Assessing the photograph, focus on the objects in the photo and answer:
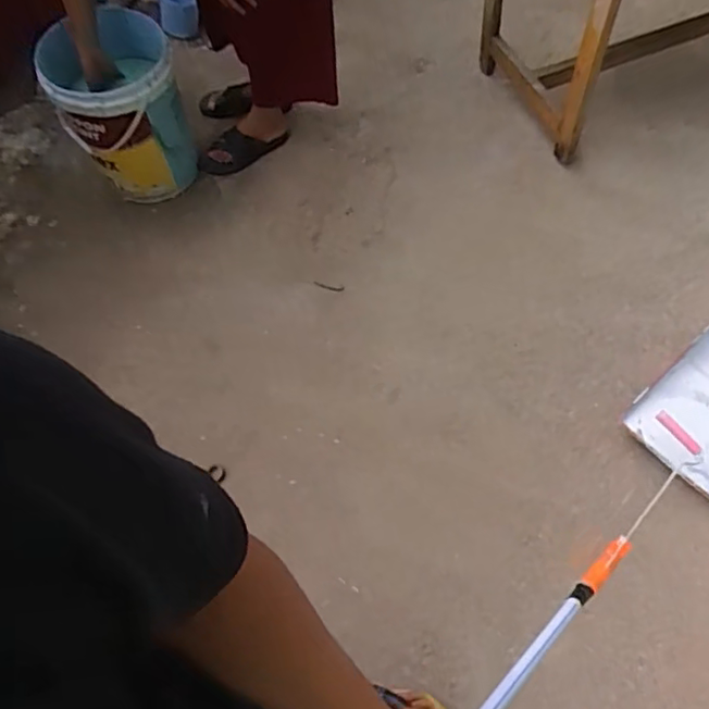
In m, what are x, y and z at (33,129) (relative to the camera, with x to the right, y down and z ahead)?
(-0.919, -0.641, 1.980)

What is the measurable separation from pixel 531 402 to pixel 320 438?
1.649ft

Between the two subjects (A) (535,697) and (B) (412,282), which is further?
(B) (412,282)

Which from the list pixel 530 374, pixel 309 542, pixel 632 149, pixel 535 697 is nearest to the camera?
pixel 535 697

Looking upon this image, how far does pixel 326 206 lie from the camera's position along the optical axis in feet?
6.145

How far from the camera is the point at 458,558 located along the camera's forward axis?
1329 mm

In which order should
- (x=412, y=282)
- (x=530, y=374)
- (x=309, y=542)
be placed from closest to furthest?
1. (x=309, y=542)
2. (x=530, y=374)
3. (x=412, y=282)

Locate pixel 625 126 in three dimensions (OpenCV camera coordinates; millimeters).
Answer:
(799, -668, 1893)

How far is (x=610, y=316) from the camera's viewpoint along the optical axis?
1.572 m

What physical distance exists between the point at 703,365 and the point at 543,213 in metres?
0.603

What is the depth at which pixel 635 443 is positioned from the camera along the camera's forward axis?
137.9 centimetres

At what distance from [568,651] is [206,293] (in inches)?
48.32

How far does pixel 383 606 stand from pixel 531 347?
0.702m

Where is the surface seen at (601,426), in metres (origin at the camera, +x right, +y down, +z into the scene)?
(0.567, 0.165, 1.431)

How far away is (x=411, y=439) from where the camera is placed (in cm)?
148.3

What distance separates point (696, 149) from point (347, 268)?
1087 millimetres

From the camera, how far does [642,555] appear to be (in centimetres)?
125.3

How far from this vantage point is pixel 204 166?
196.3 centimetres

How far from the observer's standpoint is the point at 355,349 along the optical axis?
1.593m

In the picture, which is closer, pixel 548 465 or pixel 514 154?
pixel 548 465

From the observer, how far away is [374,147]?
195.9 centimetres

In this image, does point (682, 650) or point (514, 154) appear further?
point (514, 154)

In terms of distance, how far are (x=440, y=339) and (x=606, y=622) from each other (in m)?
0.739
